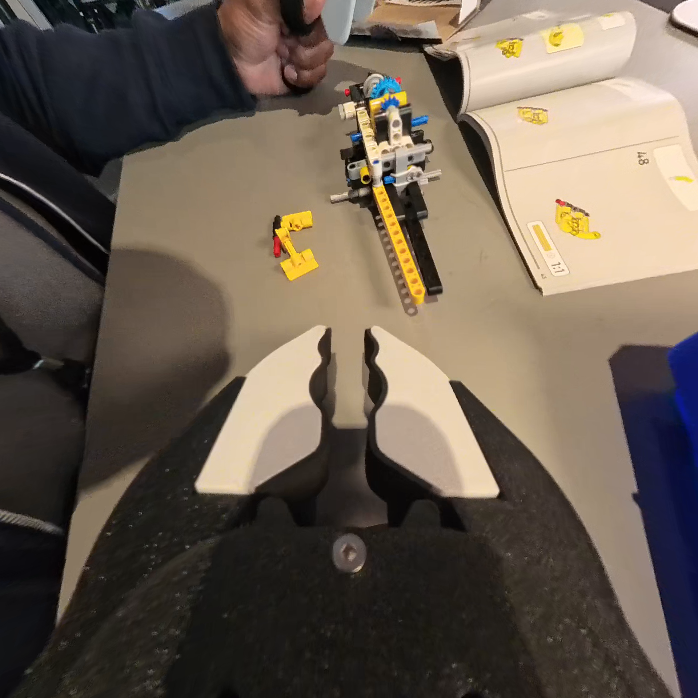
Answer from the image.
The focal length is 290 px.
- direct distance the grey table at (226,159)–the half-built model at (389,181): 0.185 m
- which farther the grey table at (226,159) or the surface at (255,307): the grey table at (226,159)
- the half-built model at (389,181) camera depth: 0.212 m
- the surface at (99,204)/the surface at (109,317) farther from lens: the surface at (99,204)
